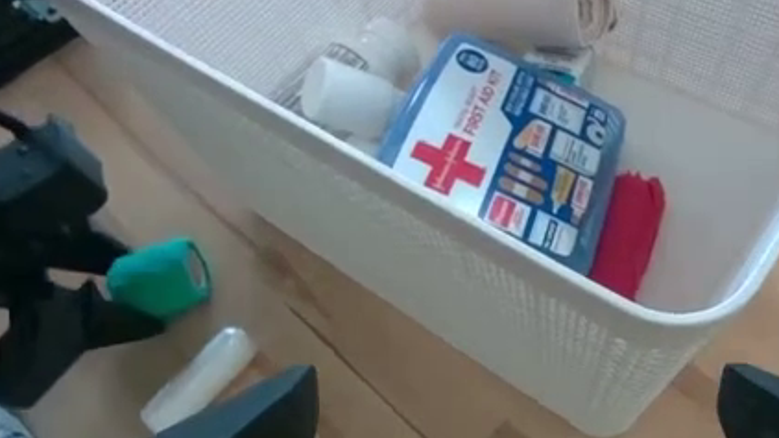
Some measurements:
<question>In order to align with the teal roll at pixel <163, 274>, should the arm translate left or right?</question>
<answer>left</answer>
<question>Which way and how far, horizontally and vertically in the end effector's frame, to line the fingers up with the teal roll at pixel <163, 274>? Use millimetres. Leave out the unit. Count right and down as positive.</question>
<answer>[-212, 63]</answer>
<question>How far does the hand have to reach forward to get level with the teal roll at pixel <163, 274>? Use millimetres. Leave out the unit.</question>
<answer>264</answer>
